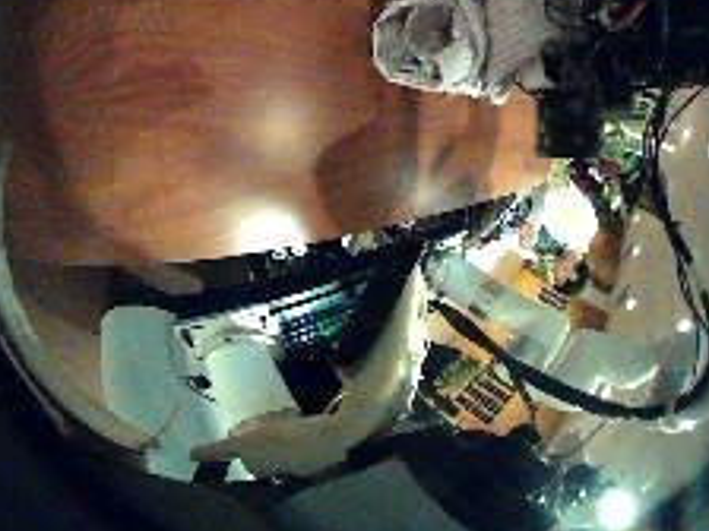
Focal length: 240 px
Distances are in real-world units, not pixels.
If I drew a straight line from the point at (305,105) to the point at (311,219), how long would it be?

10.4 cm.

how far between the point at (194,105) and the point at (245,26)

6.0 cm.

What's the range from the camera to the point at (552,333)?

36.6 cm.

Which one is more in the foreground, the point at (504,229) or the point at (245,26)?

The point at (245,26).

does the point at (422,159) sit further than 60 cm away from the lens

No.

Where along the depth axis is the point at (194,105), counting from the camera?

11.4 cm.

